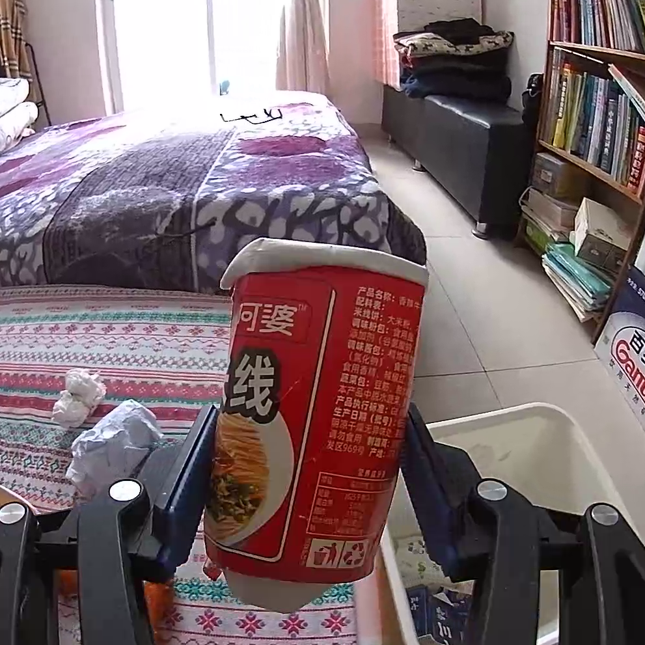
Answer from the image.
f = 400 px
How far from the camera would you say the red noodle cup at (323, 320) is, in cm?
9.3 cm
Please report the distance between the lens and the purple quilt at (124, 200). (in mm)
557 mm
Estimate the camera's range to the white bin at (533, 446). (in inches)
14.2 in
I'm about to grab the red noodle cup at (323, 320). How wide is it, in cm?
4.6 cm
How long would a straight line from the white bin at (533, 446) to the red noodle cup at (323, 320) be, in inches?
15.0 in
